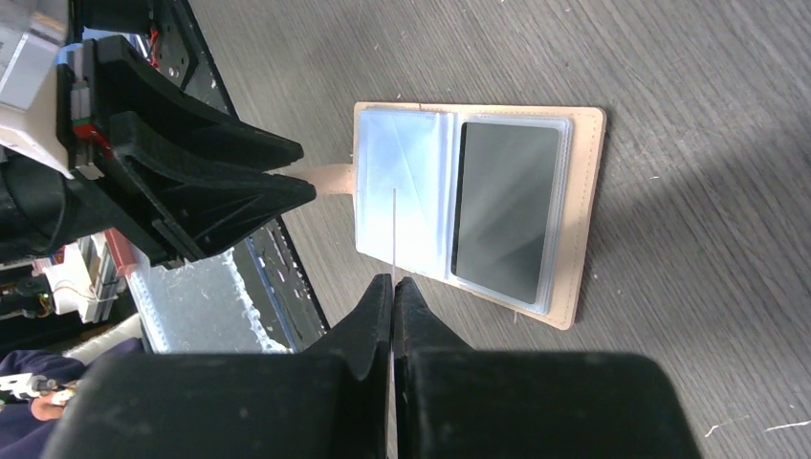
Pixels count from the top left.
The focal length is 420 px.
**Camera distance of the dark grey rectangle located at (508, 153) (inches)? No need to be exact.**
8 inches

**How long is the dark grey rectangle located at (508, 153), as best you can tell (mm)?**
85 millimetres

